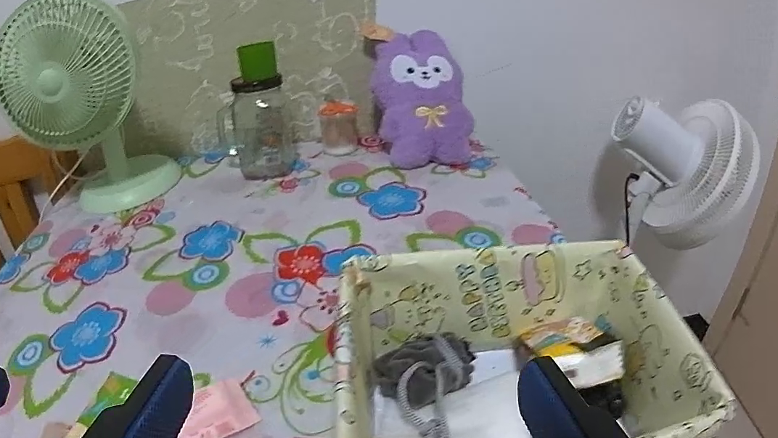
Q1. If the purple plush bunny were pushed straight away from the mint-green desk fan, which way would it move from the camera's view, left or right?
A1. right

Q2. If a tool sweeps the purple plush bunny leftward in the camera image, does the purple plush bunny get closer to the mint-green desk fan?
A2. yes

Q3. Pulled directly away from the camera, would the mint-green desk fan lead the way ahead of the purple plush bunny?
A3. no

